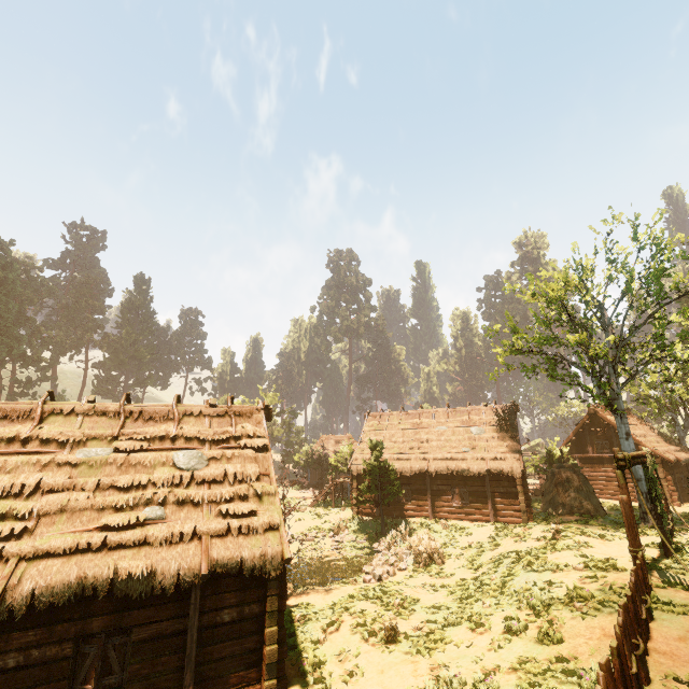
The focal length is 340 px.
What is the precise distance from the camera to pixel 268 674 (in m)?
8.80

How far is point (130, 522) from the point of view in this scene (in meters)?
8.94

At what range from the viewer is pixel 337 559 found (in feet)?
67.0

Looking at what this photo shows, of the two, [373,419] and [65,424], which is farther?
[373,419]

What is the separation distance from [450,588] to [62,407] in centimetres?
1664

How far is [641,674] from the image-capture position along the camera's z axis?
6.62 meters

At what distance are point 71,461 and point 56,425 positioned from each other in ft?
6.23

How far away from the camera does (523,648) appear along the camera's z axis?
28.6 feet

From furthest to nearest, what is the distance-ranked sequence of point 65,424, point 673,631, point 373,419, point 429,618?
point 373,419, point 429,618, point 65,424, point 673,631

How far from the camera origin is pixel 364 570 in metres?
17.6

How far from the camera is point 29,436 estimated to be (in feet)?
34.2

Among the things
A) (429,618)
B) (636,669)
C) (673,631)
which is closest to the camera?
(636,669)

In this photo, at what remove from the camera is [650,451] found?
13172 mm

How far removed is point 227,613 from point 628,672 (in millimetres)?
8633

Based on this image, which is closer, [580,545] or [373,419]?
[580,545]

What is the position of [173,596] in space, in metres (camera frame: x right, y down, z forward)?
(-4.30, 6.37, 8.69)

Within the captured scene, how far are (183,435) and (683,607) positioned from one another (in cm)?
1505

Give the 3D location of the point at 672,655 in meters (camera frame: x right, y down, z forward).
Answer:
(6.96, 6.60, 7.32)

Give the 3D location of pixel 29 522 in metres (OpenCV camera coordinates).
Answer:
(-7.77, 4.40, 8.50)

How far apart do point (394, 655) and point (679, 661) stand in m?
6.55

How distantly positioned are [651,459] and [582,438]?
2270 cm

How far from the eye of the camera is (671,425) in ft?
115

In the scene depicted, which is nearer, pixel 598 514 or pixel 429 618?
pixel 429 618
